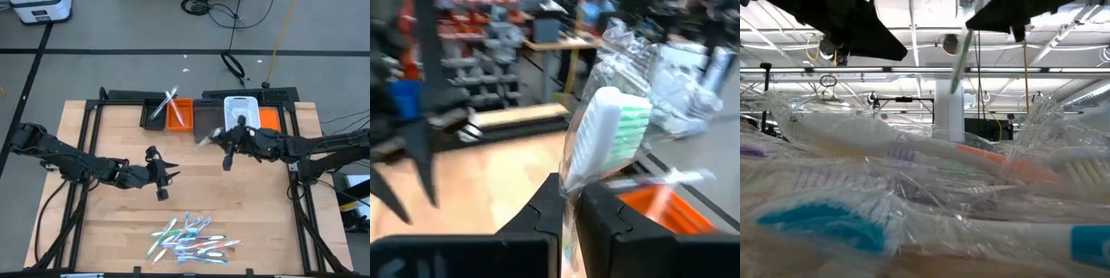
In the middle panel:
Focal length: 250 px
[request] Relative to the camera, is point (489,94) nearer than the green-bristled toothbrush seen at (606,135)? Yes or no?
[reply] no
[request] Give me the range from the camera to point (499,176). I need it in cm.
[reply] 54.0
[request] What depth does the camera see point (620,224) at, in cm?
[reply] 6.3
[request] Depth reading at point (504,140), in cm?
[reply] 66.2
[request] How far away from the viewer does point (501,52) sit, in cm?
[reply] 212.4
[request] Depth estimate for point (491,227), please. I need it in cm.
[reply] 42.6
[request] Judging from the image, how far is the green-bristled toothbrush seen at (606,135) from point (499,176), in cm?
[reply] 48.8
